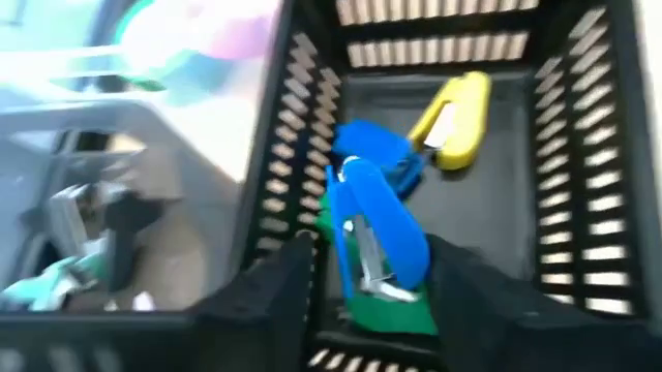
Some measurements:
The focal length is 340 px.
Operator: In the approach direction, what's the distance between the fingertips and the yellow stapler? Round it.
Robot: Around 4cm
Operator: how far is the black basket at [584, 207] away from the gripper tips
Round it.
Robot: Around 7cm
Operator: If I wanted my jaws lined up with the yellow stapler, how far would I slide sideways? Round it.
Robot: 4cm right
